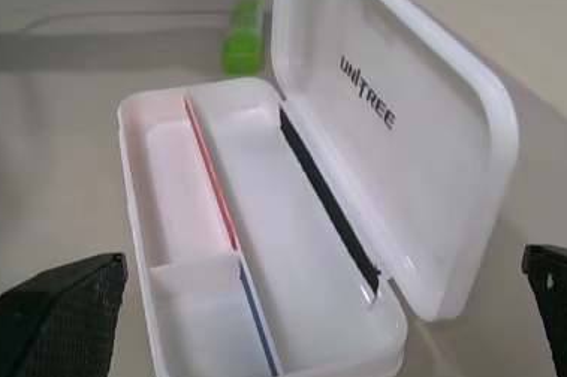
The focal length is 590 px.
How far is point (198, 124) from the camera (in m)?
0.297
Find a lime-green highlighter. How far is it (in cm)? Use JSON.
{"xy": [244, 39], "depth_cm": 36.9}
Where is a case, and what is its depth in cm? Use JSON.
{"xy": [283, 205], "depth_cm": 27.1}
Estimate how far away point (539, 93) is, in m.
0.381
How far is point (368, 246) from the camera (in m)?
0.233
